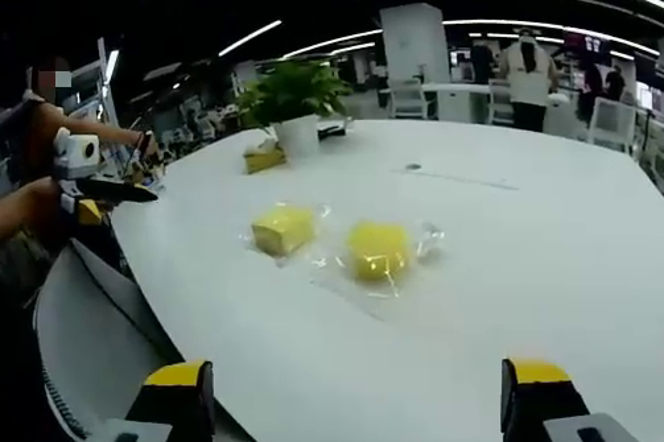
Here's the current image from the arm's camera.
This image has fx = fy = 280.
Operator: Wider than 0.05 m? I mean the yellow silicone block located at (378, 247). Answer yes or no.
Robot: yes
